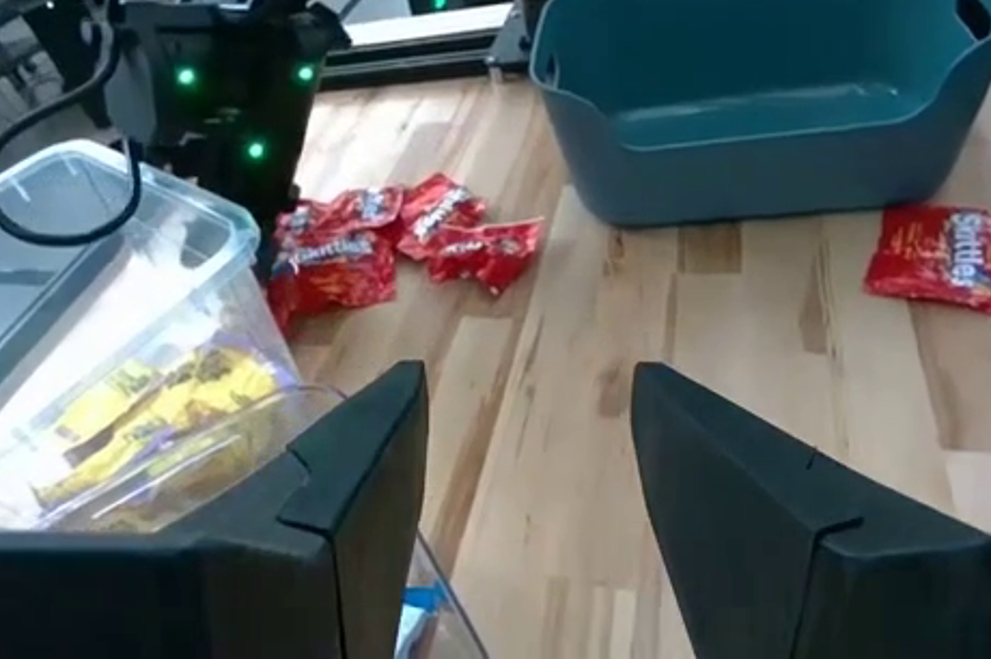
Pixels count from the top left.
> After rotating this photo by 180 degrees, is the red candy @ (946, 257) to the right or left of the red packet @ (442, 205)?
left
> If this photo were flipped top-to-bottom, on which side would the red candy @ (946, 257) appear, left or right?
right
